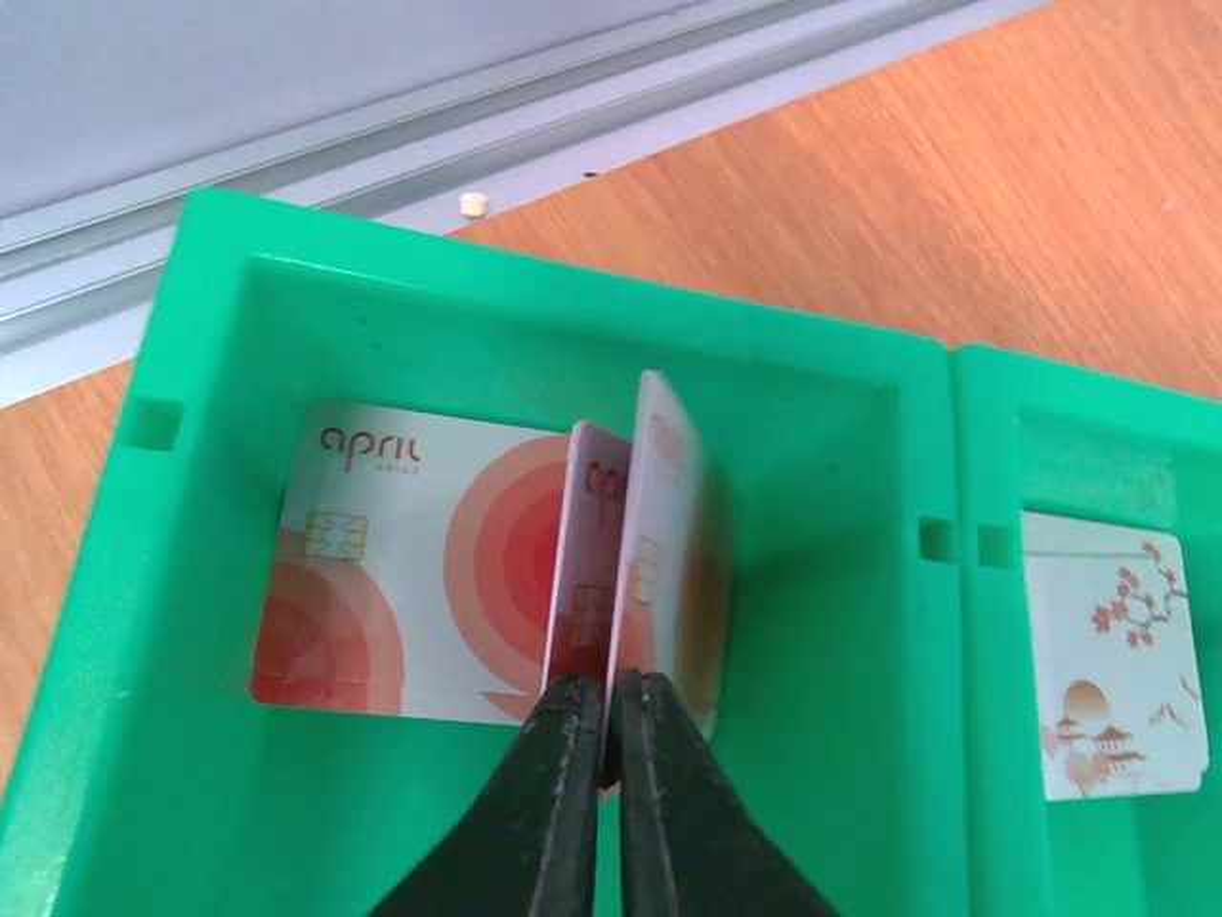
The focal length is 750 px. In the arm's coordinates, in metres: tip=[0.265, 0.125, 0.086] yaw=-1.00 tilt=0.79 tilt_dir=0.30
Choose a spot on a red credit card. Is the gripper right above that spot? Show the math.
Red credit card: at (392, 574)
Spot straight below the gripper: (610, 717)
Offset right in the picture: about -0.030 m
Offset up in the picture: about 0.024 m
Picture right, in the arm's axes = (cos(yaw), sin(yaw)) = (cos(-1.00), sin(-1.00)) = (0.540, -0.841)
Picture up, in the arm's axes = (-sin(yaw), cos(yaw)) = (0.841, 0.540)
Move = offset right * picture right + offset up * picture up = -0.030 * (0.540, -0.841) + 0.024 * (0.841, 0.540) = (0.004, 0.038) m
New position = tip + move = (0.265, 0.125) + (0.004, 0.038) = (0.269, 0.163) m
Length of the move = sqrt(0.004^2 + 0.038^2) = 0.038 m
Lined up (within 0.02 m)? 0.038 >= 0.02, so no
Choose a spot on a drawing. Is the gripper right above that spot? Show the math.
Drawing: at (1127, 648)
Spot straight below the gripper: (610, 717)
Offset right in the picture: about 0.141 m
Offset up in the picture: about 0.014 m
Picture right, in the arm's axes = (cos(yaw), sin(yaw)) = (cos(-1.00), sin(-1.00)) = (0.540, -0.841)
Picture up, in the arm's axes = (-sin(yaw), cos(yaw)) = (0.841, 0.540)
Move = offset right * picture right + offset up * picture up = 0.141 * (0.540, -0.841) + 0.014 * (0.841, 0.540) = (0.088, -0.111) m
New position = tip + move = (0.265, 0.125) + (0.088, -0.111) = (0.353, 0.014) m
Length of the move = sqrt(0.088^2 + (-0.111)^2) = 0.142 m
Lined up (within 0.02 m)? 0.142 >= 0.02, so no
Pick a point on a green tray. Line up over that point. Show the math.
Green tray: at (841, 402)
Spot straight below the gripper: (610, 717)
Offset right in the picture: about 0.042 m
Offset up in the picture: about 0.051 m
Picture right, in the arm's axes = (cos(yaw), sin(yaw)) = (cos(-1.00), sin(-1.00)) = (0.540, -0.841)
Picture up, in the arm's axes = (-sin(yaw), cos(yaw)) = (0.841, 0.540)
Move = offset right * picture right + offset up * picture up = 0.042 * (0.540, -0.841) + 0.051 * (0.841, 0.540) = (0.066, -0.008) m
New position = tip + move = (0.265, 0.125) + (0.066, -0.008) = (0.331, 0.117) m
Length of the move = sqrt(0.066^2 + (-0.008)^2) = 0.066 m
Lined up before the move (within 0.02 m)? 0.066 >= 0.02, so no
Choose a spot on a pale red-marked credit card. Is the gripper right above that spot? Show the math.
Pale red-marked credit card: at (638, 516)
Spot straight below the gripper: (610, 717)
Offset right in the picture: about 0.001 m
Offset up in the picture: about 0.026 m
Picture right, in the arm's axes = (cos(yaw), sin(yaw)) = (cos(-1.00), sin(-1.00)) = (0.540, -0.841)
Picture up, in the arm's axes = (-sin(yaw), cos(yaw)) = (0.841, 0.540)
Move = offset right * picture right + offset up * picture up = 0.001 * (0.540, -0.841) + 0.026 * (0.841, 0.540) = (0.022, 0.013) m
New position = tip + move = (0.265, 0.125) + (0.022, 0.013) = (0.287, 0.138) m
Length of the move = sqrt(0.022^2 + 0.013^2) = 0.026 m
Lined up (within 0.02 m)? 0.026 >= 0.02, so no
